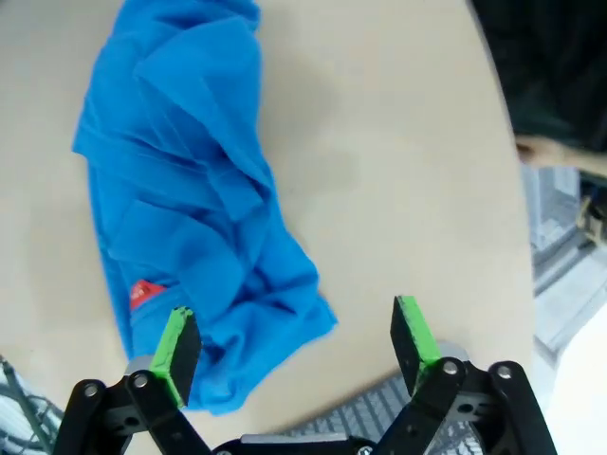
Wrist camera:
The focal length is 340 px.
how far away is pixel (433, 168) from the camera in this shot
Approximately 10.9 in.

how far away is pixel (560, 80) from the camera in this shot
Approximately 11.9 in.

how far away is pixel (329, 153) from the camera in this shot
Approximately 10.0 in.

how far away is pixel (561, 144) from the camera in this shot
Approximately 14.7 in.

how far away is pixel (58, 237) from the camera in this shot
Approximately 9.1 in.

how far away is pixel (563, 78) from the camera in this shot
Approximately 11.7 in.

